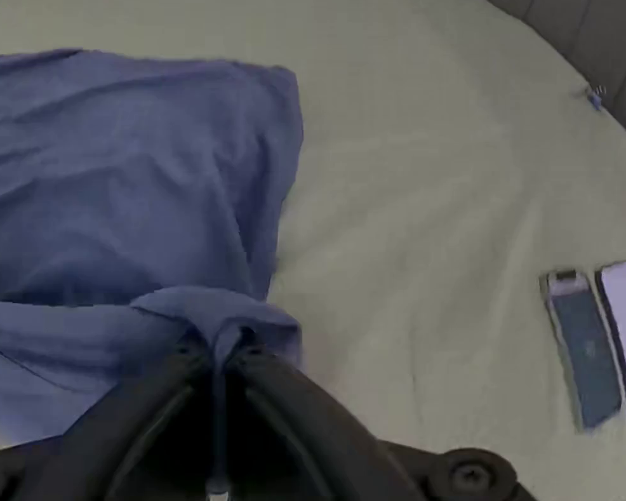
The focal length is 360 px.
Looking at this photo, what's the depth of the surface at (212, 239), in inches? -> 8.2
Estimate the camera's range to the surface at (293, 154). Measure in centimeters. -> 27.3
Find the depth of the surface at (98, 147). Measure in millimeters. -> 221
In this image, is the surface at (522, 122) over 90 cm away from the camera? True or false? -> False.
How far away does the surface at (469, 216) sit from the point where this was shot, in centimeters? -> 30.5
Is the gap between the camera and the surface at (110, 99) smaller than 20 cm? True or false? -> False.
